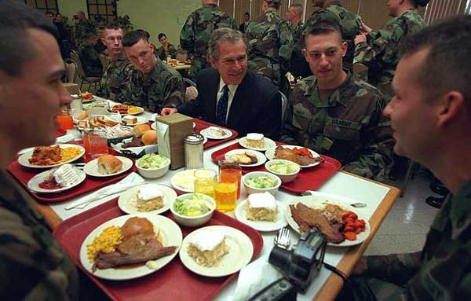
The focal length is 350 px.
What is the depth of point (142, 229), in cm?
79.3
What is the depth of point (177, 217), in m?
0.84
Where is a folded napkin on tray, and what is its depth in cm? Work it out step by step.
Pixel: (108, 191)
Edges: (65, 209), (141, 177)
Apparent span = sqrt((141 - 65)**2 + (209 - 177)**2) = 82 px
Real span ~ 23.5 cm
Depth = focal length * real span / apparent span = 350 * 23.5 / 82 = 100.3 cm
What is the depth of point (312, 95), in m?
1.53
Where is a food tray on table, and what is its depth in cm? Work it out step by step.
Pixel: (67, 193)
Edges: (19, 181), (136, 170)
Apparent span = sqrt((136 - 19)**2 + (181 - 170)**2) = 118 px
Real span ~ 35.2 cm
Depth = focal length * real span / apparent span = 350 * 35.2 / 118 = 104.4 cm
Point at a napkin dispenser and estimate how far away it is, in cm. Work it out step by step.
Pixel: (173, 137)
Edges: (173, 114), (173, 169)
Apparent span = 169 - 114 = 55 px
Real span ~ 17.5 cm
Depth = focal length * real span / apparent span = 350 * 17.5 / 55 = 111.4 cm
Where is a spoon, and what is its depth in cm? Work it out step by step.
Pixel: (351, 204)
Edges: (301, 192), (366, 206)
Apparent span = sqrt((366 - 301)**2 + (206 - 192)**2) = 66 px
Real span ~ 18.0 cm
Depth = focal length * real span / apparent span = 350 * 18.0 / 66 = 95.5 cm
